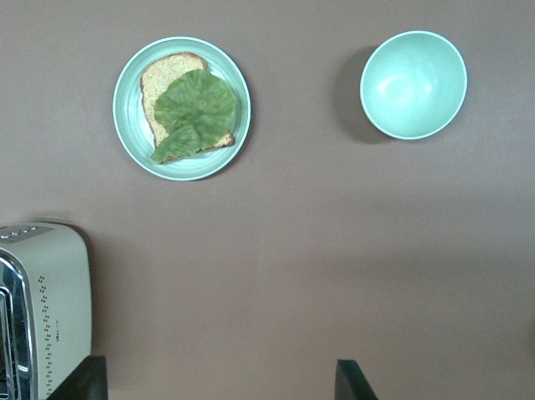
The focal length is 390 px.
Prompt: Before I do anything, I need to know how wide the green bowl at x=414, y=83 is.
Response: Around 13.3 centimetres

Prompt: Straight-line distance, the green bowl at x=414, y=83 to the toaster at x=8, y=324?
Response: Around 62.3 centimetres

